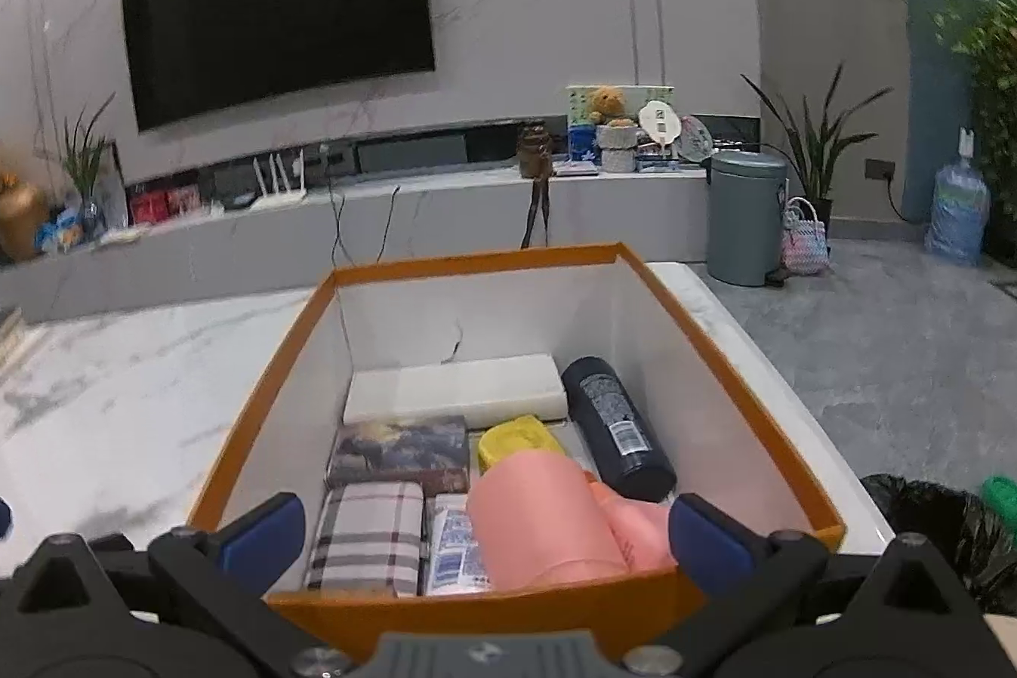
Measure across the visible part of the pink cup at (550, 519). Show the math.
Physical span ~ 5.6 cm
Opposite edges: (478, 544), (597, 504)
Apparent span = sqrt((597 - 478)**2 + (544 - 504)**2) = 126 px
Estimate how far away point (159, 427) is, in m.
0.444
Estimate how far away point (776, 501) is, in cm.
18.8
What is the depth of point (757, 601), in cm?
6.7
